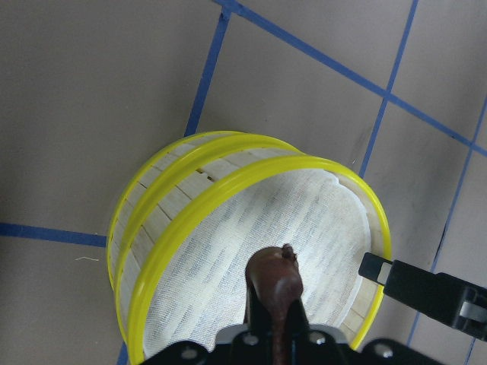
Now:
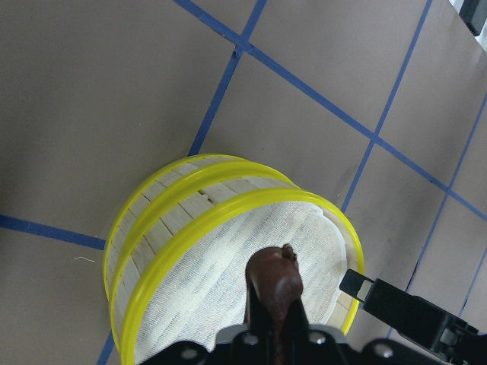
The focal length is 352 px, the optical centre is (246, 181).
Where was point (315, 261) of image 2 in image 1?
[335, 236]
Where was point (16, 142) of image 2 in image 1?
out of view
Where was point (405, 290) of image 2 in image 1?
[434, 257]
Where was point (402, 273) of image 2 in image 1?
[431, 238]
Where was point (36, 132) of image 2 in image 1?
[13, 127]
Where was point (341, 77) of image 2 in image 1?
[343, 31]
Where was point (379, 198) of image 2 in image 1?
[398, 161]
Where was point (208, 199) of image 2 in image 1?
[208, 177]
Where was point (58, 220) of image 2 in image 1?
[53, 220]
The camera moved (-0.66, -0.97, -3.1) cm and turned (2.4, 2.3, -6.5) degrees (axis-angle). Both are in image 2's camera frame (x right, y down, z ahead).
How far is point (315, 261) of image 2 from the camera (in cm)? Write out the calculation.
In image 1: (335, 236)
Lens distortion: small
With the camera's turn undone = (335, 236) rotated by (-2.4, -2.3, 6.5) degrees = (313, 260)
Shift in x = 313 − 315 = -2 px, too small to triangulate
Estimated depth ≈ 34.9 cm
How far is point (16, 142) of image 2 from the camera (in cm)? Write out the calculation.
In image 1: out of view, so can't triangulate
Estimated depth ≈ 28.2 cm
